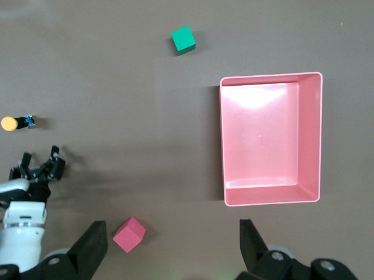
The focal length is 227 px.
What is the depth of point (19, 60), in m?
0.63
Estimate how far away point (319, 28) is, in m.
0.60
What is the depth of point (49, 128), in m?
0.65
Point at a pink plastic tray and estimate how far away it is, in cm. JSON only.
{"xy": [270, 139], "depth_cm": 64.9}
